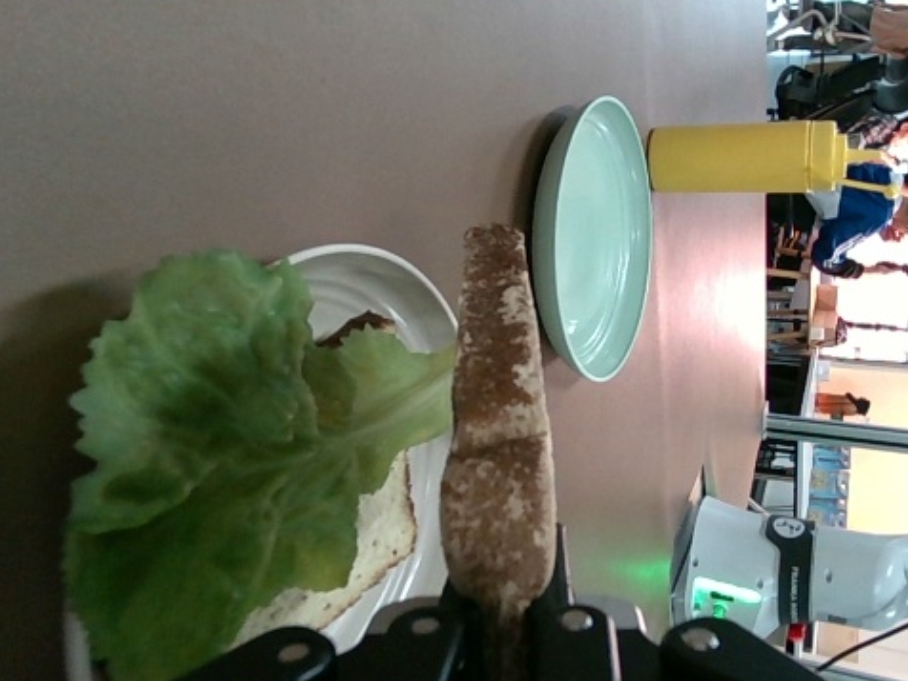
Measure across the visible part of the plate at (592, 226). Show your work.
Real span ~ 19.5 cm
Edge pixels: (592, 102), (592, 378)
Apparent span = 378 - 102 = 276 px
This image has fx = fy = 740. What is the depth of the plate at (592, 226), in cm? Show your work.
Depth = focal length * real span / apparent span = 740 * 19.5 / 276 = 52.3 cm
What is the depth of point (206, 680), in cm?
10.3
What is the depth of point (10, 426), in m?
0.189
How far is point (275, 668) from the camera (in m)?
0.106
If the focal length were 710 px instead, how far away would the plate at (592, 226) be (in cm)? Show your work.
Depth = focal length * real span / apparent span = 710 * 19.5 / 276 = 50.2 cm
